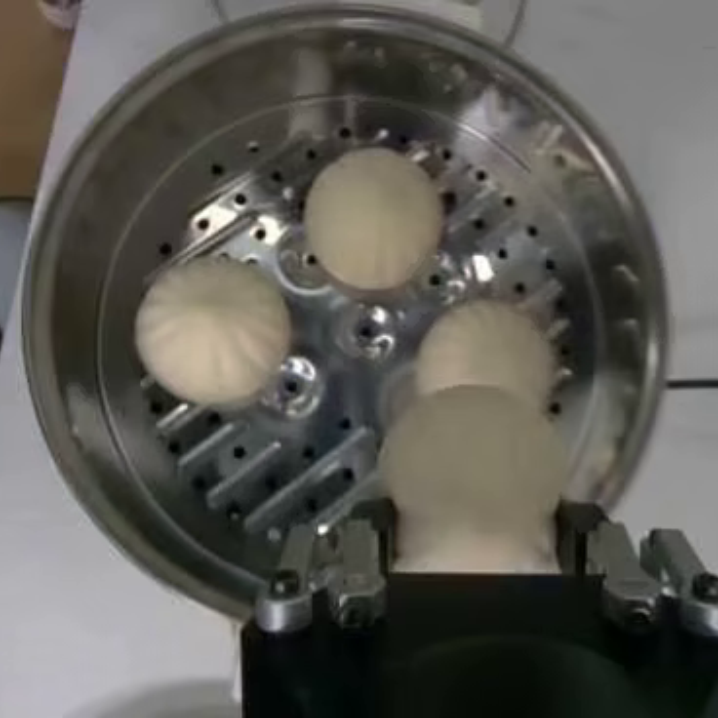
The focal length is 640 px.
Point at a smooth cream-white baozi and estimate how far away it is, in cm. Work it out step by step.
Pixel: (213, 315)
Edge pixels: (135, 330), (289, 330)
Size in the image = 289 − 135 = 154 px
Physical size ≈ 7.3 cm
Distance from the camera = focal length × physical size ÷ size in the image = 640 × 7.3 ÷ 154 = 30.3 cm
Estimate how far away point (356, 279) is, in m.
0.35
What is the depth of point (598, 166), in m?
0.32
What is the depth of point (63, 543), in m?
0.46
